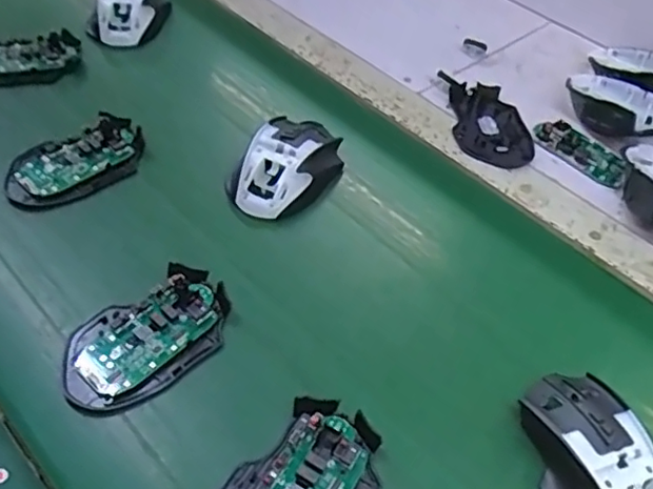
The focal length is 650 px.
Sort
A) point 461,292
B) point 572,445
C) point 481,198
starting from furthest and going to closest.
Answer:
point 481,198 → point 461,292 → point 572,445

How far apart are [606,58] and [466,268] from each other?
0.335 m

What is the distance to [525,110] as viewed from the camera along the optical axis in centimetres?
63.6

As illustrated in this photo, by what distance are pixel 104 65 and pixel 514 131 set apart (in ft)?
1.360

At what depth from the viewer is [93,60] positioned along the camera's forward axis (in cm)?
65.6

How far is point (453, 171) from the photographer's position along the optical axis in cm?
57.6

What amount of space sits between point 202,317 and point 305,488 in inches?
5.32

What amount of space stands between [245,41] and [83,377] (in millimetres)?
416

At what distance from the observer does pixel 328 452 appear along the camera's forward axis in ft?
1.255

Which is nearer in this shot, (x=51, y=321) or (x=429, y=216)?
(x=51, y=321)

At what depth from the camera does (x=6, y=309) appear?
1.456 feet

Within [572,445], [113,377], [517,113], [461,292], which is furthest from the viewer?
[517,113]

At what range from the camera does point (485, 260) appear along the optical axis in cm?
51.2

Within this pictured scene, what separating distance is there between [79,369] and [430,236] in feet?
0.916

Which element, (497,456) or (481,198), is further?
(481,198)

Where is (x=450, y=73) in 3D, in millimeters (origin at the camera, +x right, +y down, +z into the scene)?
(128, -177, 666)

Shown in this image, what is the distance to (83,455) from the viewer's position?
0.391 m

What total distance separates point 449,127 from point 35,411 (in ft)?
1.392

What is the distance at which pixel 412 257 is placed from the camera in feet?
1.668

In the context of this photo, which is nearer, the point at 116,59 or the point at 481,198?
the point at 481,198

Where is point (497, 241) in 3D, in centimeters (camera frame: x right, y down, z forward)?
(13.9, -0.3, 52.4)

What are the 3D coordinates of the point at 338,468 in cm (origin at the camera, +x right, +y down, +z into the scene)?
(0.7, 13.1, 37.9)

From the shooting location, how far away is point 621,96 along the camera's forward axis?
0.640 meters
